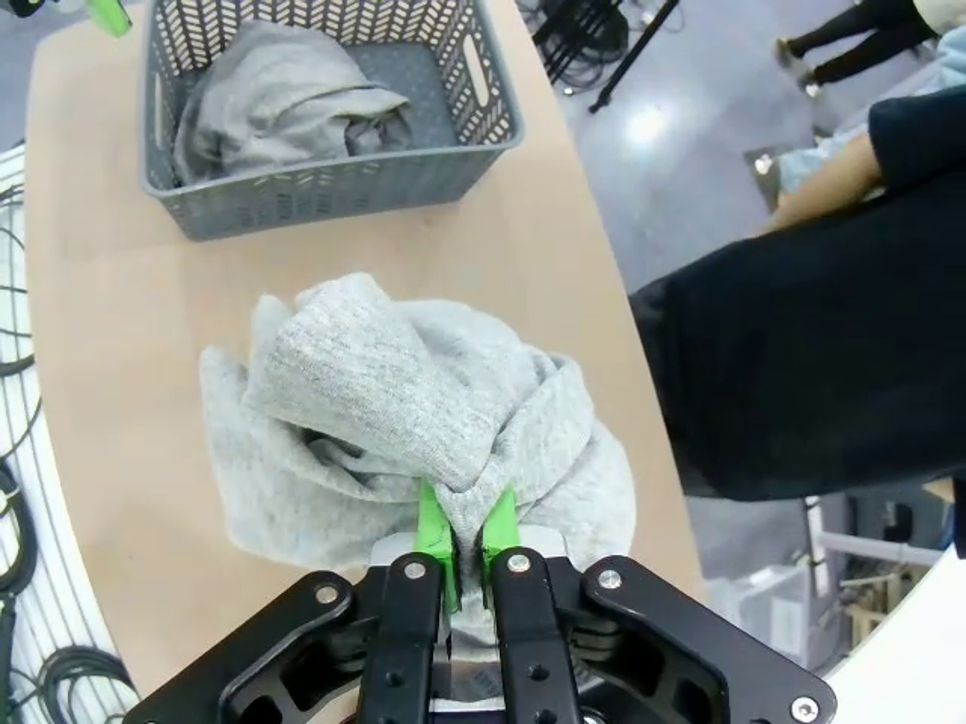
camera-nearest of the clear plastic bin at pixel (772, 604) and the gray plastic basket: the gray plastic basket
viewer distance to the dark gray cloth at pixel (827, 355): 47 cm
